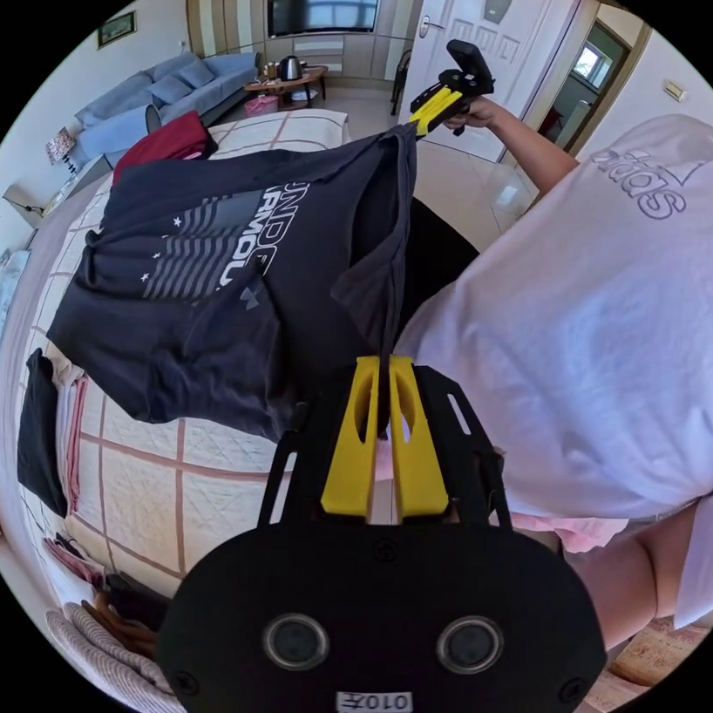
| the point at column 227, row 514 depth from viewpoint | 9.9 in. |
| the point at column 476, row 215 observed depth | 46.6 in. |
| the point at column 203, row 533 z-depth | 9.3 in. |
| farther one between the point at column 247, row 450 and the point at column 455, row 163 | The point at column 455, row 163. |
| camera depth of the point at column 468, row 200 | 48.4 in. |
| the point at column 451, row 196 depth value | 48.3 in. |
